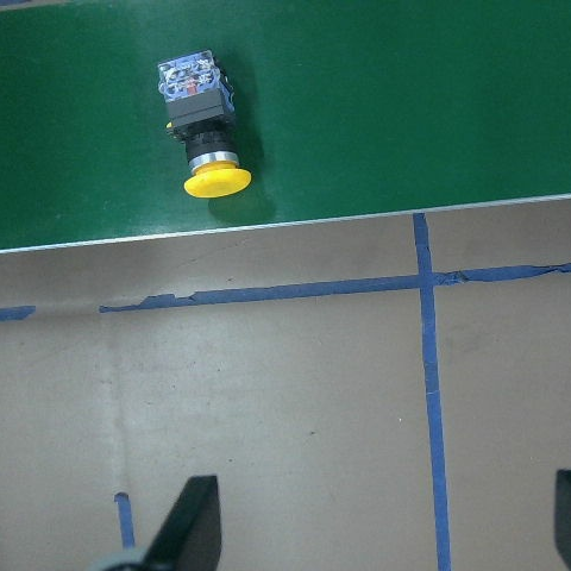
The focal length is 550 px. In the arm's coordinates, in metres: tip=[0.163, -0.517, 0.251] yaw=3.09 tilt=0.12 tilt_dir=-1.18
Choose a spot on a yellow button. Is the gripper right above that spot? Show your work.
Yellow button: pixel (204, 119)
Spot straight below the gripper: (379, 364)
Error right in the picture ≈ -0.096 m
Error up in the picture ≈ 0.155 m
Picture right, in the arm's axes = (cos(yaw), sin(yaw)) = (cos(3.09), sin(3.09)) = (-0.999, 0.052)
Picture up, in the arm's axes = (-sin(yaw), cos(yaw)) = (-0.052, -0.999)
Move = error right · picture right + error up · picture up = -0.096 · (-0.999, 0.052) + 0.155 · (-0.052, -0.999) = (0.088, -0.160) m
Target = tip + move = (0.163, -0.517) + (0.088, -0.160) = (0.251, -0.677) m
Length of the move = √(0.088² + (-0.160)²) = 0.183 m
Lined up (within 0.02 m)? 0.183 ≥ 0.02, so no
